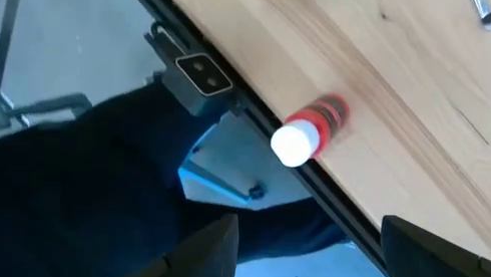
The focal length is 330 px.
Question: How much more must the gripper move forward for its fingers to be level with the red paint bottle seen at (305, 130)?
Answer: That'd be 10.5 centimeters.

